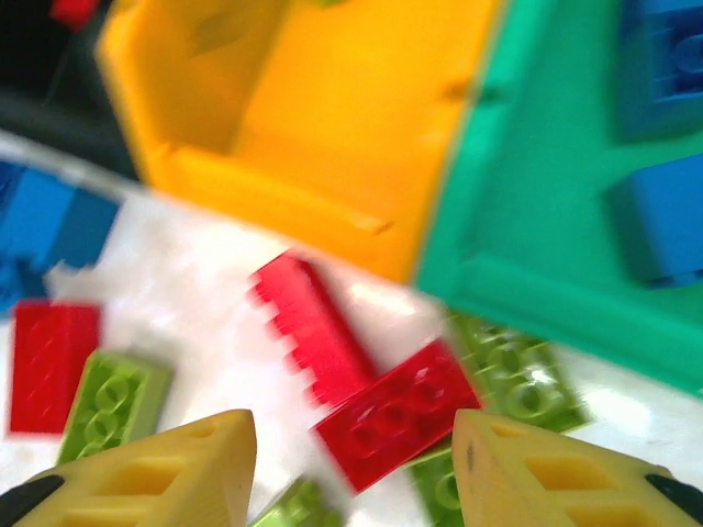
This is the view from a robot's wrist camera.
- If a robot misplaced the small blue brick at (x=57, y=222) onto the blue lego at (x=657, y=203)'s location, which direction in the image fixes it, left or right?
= left
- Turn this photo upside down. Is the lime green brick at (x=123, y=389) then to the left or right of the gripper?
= right
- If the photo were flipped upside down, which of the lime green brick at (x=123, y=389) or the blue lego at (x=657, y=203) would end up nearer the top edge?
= the lime green brick
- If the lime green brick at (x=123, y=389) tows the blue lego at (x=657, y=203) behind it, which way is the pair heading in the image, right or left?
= left
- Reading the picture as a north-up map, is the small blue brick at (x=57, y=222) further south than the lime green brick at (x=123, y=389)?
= no
